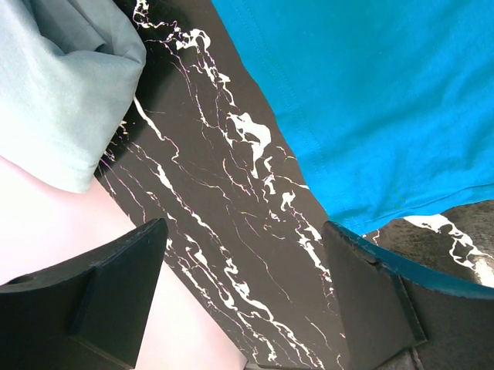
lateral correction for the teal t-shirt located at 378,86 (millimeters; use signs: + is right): 79
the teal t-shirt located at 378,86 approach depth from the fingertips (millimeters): 80
